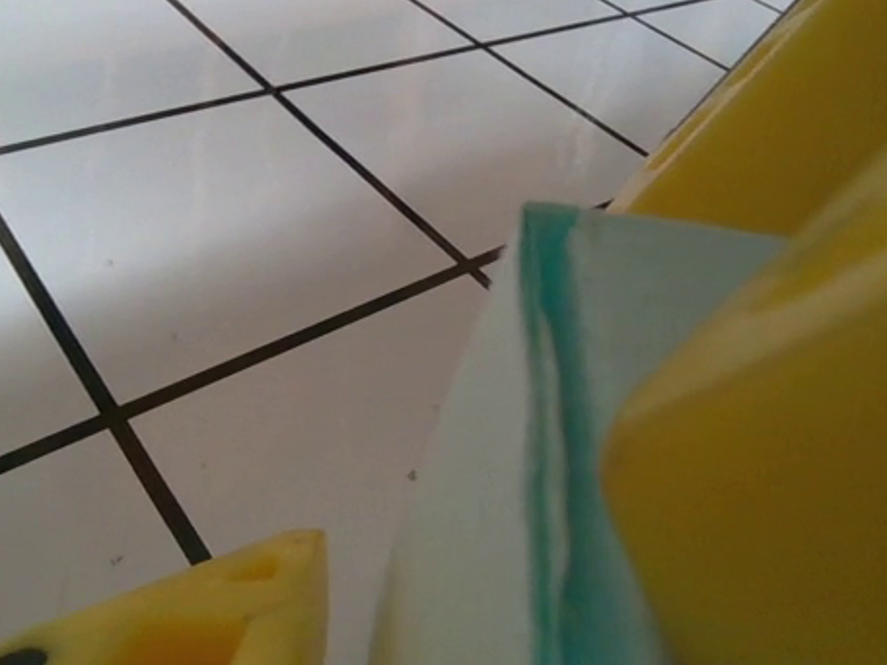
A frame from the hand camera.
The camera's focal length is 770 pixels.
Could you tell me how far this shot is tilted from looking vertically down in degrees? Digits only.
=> 46
